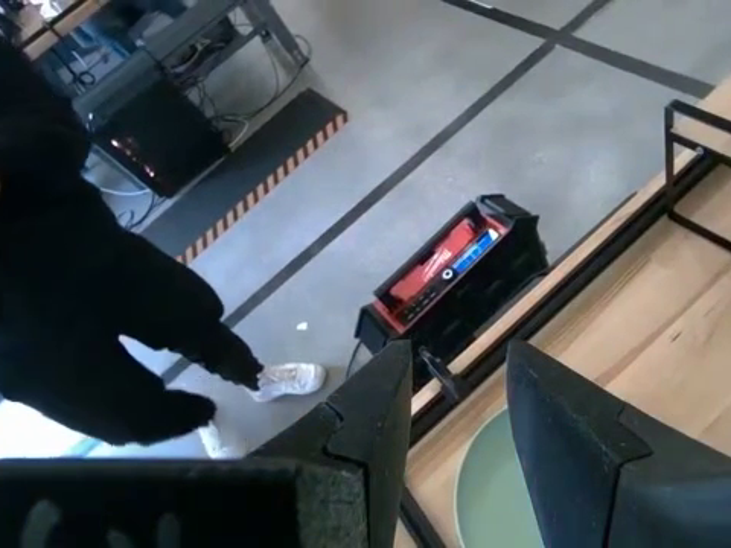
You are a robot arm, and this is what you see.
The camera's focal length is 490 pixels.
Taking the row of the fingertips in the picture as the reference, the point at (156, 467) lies below it.
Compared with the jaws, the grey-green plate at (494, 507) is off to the right.
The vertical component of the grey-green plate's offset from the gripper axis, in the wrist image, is 32.6 cm down.
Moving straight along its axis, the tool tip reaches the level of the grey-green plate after 28.5 cm.
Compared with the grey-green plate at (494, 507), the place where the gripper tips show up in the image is higher.
